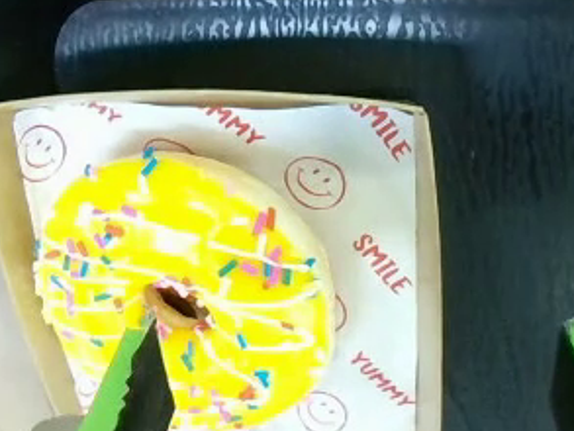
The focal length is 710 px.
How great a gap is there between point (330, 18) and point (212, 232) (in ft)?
0.210

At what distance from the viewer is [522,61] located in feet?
0.571

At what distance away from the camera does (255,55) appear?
19.3cm

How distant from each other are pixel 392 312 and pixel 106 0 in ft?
0.400

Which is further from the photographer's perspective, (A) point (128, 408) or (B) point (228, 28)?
(B) point (228, 28)

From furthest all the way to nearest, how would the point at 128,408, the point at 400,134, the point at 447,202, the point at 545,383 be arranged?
the point at 545,383 → the point at 447,202 → the point at 400,134 → the point at 128,408

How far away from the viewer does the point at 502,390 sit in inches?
8.86

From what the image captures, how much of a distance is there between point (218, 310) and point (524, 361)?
101 millimetres

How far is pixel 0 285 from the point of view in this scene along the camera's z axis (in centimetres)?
27.3

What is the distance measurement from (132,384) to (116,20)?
4.67 inches

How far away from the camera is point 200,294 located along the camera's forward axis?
188 mm

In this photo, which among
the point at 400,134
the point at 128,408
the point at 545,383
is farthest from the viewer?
the point at 545,383

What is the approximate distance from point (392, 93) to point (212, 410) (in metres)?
0.107

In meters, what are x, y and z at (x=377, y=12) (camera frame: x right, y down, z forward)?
(0.023, -0.053, 0.178)

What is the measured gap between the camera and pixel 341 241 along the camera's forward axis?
0.627ft

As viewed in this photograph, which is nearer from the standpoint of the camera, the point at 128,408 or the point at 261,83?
the point at 128,408

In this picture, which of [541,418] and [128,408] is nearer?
[128,408]

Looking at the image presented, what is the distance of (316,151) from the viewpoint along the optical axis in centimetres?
18.2

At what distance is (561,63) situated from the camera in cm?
17.1

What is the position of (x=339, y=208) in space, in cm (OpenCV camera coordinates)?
(1.4, -0.2, 18.7)

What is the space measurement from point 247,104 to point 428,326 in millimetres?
78

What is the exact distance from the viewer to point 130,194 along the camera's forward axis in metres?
0.182

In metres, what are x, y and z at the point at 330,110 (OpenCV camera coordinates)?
(0.011, -0.026, 0.177)
